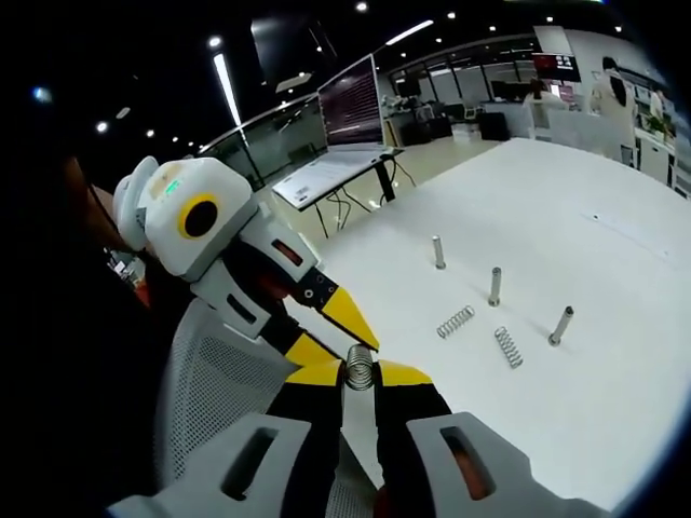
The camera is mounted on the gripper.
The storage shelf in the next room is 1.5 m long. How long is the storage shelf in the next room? 1.5 m
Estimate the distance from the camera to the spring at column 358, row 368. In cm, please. 11.4 centimeters.
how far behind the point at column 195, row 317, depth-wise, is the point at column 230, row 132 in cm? 438.4 centimeters.
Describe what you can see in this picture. Two grippers with yellow fingertips meet around a metal spring, beside a white table holding three upright metal pins and two more springs, with an office-like room behind.
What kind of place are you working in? I'm in an indoor, office-like room with ceiling lights and glass partitions.
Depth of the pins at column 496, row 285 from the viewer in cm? 23.7 centimeters.
